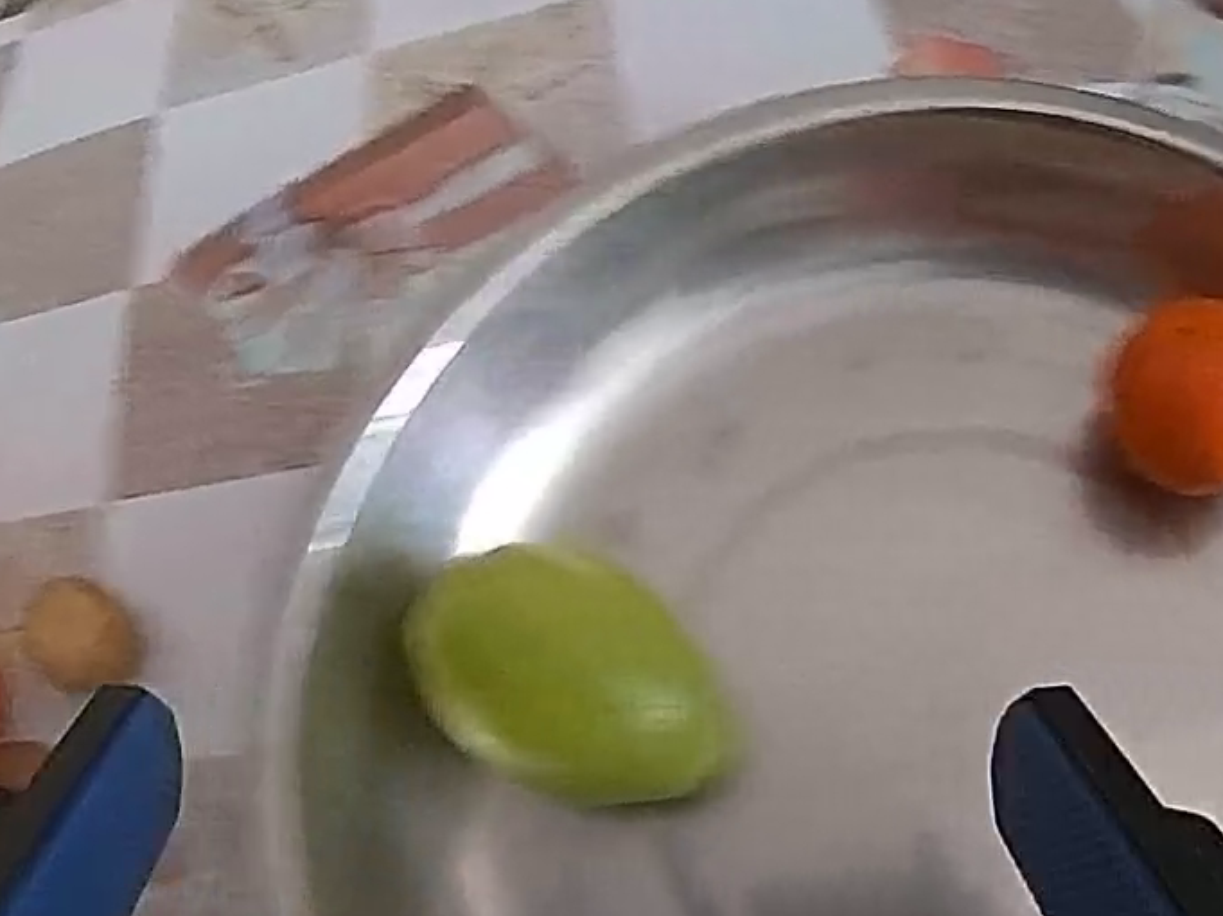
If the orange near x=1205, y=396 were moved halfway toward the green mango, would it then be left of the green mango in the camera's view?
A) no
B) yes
A
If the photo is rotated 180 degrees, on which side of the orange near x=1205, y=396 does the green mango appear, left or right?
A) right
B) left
A
